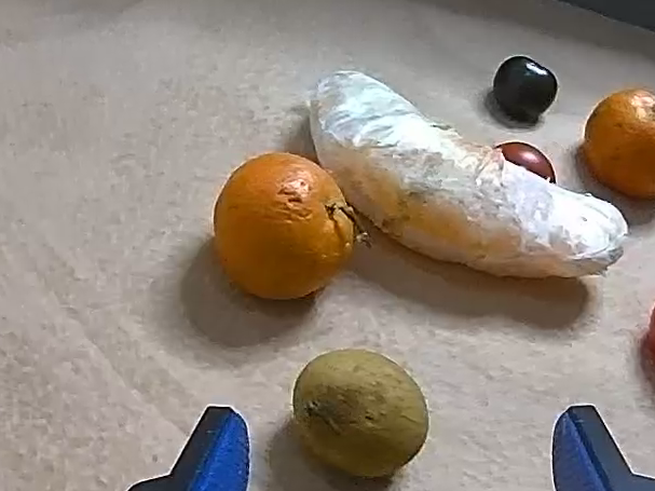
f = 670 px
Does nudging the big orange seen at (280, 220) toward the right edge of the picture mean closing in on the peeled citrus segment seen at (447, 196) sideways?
yes
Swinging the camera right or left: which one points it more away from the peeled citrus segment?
left
